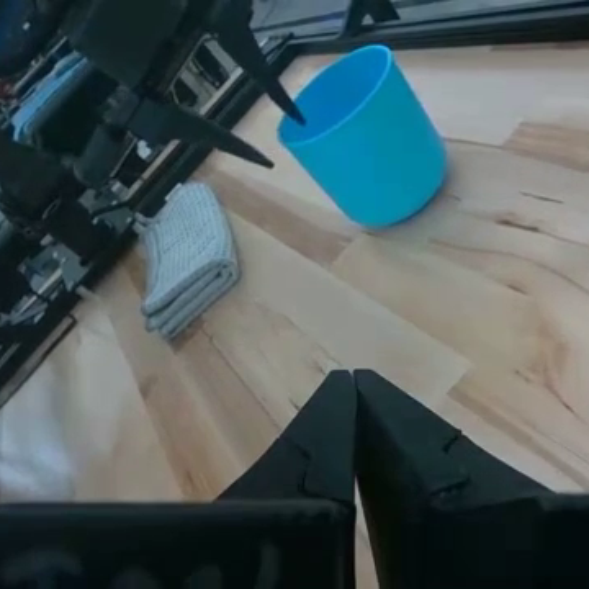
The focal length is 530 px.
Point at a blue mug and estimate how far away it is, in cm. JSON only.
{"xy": [367, 146], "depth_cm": 31.7}
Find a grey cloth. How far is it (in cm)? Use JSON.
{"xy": [185, 238], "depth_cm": 54.0}
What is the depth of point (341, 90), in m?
0.366
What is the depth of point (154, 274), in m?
0.529
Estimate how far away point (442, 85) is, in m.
0.436
